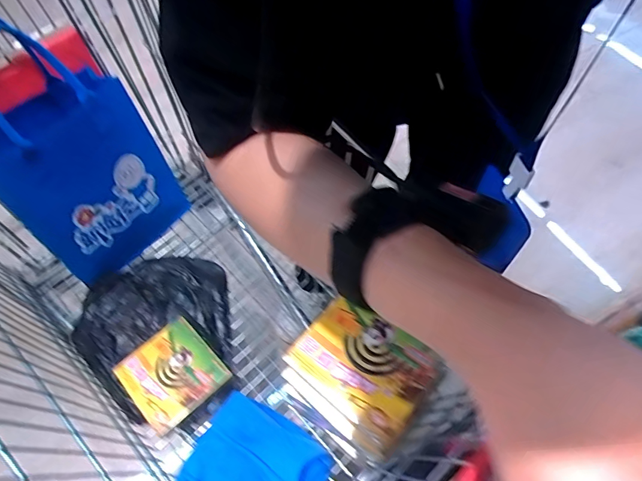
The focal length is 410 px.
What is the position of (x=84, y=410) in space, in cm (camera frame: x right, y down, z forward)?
(-30.0, 21.6, 49.6)

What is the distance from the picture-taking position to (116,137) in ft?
2.152

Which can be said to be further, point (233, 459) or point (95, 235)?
point (95, 235)

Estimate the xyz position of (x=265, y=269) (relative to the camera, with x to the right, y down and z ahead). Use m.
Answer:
(-0.108, 0.057, 0.793)

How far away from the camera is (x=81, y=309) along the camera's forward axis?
2.501 ft

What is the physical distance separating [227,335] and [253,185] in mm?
484

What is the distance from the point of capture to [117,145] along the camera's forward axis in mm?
665

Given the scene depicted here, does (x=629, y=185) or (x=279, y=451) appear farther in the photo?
(x=629, y=185)

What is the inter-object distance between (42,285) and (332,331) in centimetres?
63.4

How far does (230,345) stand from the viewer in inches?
26.91

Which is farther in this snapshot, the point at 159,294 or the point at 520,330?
the point at 159,294

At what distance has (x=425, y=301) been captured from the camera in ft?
0.636

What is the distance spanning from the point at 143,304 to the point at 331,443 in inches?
15.99

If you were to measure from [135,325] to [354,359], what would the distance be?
1.471 ft

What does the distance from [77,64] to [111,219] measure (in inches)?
9.73

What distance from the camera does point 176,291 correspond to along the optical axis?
0.736 metres

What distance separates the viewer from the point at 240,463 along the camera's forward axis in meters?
0.555

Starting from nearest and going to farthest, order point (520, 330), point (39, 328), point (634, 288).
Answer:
point (520, 330) < point (39, 328) < point (634, 288)

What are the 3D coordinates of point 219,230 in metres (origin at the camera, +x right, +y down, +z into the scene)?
(-0.210, -0.019, 0.844)

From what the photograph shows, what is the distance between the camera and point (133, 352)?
2.149ft

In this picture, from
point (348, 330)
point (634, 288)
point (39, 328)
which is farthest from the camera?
point (634, 288)

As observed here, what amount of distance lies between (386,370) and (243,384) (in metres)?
0.291

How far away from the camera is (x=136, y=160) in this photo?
0.711 meters
